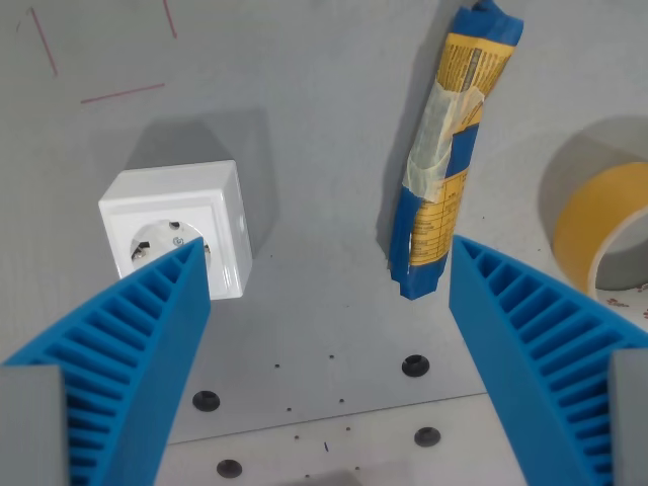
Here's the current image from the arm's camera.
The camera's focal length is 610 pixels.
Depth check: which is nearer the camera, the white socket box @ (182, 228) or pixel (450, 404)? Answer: white socket box @ (182, 228)
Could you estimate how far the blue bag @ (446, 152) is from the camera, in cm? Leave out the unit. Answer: 30.4
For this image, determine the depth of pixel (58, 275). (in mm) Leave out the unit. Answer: 369
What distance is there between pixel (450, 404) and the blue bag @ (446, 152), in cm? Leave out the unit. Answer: 19.4
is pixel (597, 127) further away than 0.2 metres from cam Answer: yes
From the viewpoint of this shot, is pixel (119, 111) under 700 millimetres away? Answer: yes
